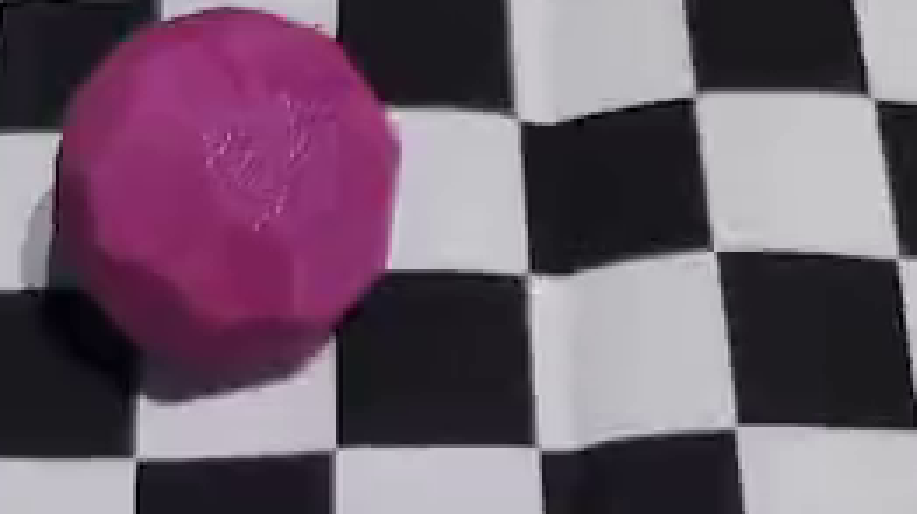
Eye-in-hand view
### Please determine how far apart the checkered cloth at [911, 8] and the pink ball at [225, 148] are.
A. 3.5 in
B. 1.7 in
A

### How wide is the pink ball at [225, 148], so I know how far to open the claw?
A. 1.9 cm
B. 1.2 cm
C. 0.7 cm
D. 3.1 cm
D

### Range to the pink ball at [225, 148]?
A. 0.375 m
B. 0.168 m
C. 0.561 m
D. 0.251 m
B

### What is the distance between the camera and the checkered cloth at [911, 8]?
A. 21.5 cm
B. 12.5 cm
A

